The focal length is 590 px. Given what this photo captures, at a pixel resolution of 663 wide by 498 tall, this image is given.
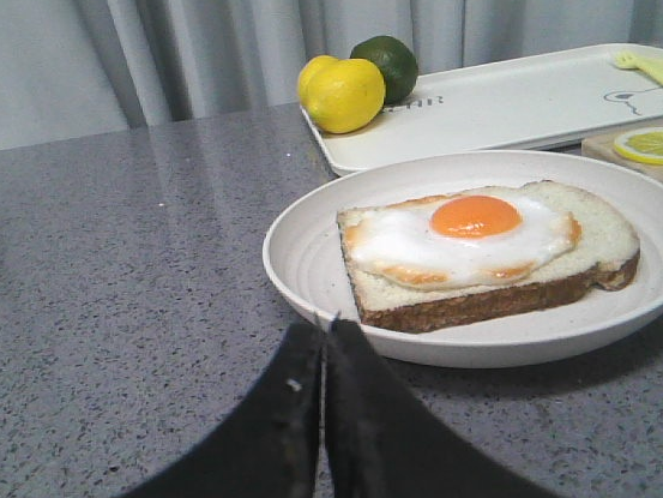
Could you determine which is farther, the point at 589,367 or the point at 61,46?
the point at 61,46

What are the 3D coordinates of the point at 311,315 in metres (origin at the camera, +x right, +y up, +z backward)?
(-0.008, -0.026, -0.234)

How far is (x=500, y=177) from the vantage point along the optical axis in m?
0.357

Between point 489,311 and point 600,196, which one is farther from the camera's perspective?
point 600,196

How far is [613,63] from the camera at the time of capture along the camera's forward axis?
622 mm

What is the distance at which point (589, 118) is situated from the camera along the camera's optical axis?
0.476m

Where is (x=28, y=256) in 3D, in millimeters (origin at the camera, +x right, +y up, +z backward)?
(-202, -5, -391)

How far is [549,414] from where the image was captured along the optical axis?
0.677ft

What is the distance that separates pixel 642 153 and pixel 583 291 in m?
0.142

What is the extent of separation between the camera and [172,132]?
2.086 ft

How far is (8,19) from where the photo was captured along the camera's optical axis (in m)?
0.602

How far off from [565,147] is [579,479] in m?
0.305

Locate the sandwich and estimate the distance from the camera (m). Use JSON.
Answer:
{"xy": [481, 251], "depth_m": 0.263}

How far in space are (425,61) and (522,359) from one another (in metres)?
0.573

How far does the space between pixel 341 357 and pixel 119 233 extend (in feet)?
1.105

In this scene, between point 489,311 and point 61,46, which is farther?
point 61,46

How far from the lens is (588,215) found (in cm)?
28.8

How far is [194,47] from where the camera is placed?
661mm
